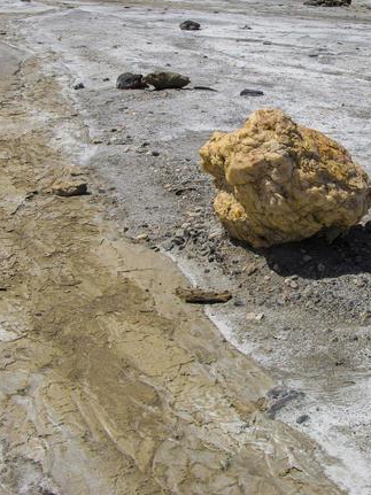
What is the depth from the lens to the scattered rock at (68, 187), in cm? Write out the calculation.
Edges: (51, 190), (88, 187)
True size across the view ≈ 29.5 cm
Size in the image = √((88 − 51)² + (190 − 187)²) = 37 px
Focal length ≈ 860 px
Distance = focal length × true size / size in the image = 860 × 29.5 / 37 = 685.7 cm
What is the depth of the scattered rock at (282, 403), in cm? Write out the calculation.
Edges: (266, 414), (303, 392)
True size across the view ≈ 22.0 cm
Size in the image = √((303 − 266)² + (414 − 392)²) = 43 px
Distance = focal length × true size / size in the image = 860 × 22.0 / 43 = 440.0 cm
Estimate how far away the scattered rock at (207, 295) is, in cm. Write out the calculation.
Edges: (176, 292), (232, 297)
True size across the view ≈ 34.7 cm
Size in the image = √((232 − 176)² + (297 − 292)²) = 56 px
Distance = focal length × true size / size in the image = 860 × 34.7 / 56 = 532.9 cm
